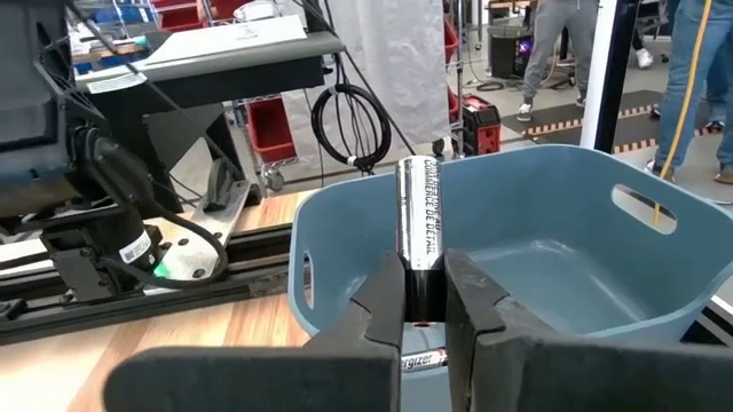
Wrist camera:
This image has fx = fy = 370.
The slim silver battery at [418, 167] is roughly 13 millimetres across.
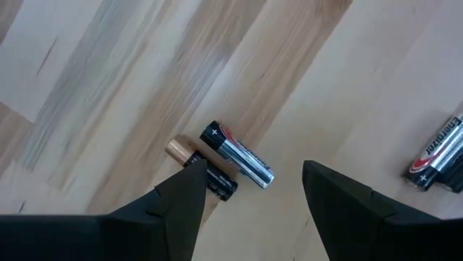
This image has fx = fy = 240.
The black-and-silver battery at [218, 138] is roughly 12 millimetres across.
